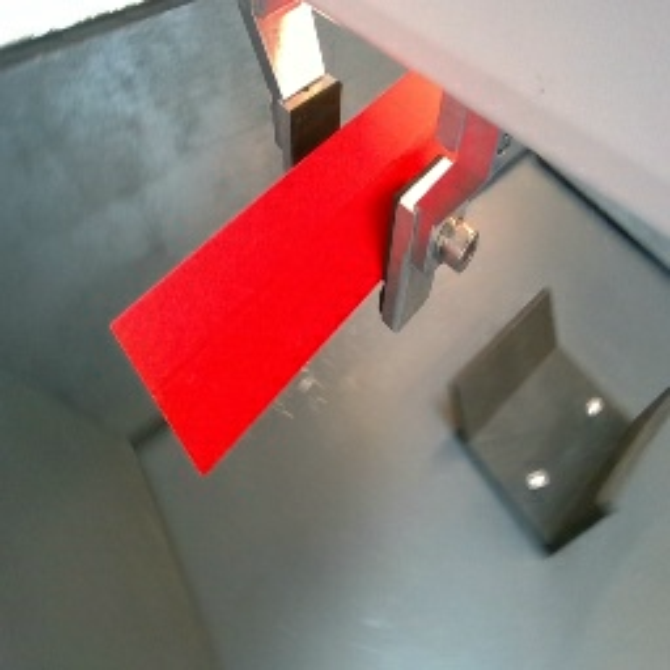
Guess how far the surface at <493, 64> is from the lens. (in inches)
2.6 inches
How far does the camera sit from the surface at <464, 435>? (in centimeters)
30.9 centimeters
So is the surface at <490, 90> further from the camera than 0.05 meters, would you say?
Yes
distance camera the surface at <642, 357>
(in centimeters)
36.0 centimeters
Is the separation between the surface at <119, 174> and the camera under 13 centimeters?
No
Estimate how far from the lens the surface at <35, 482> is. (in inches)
8.8 inches
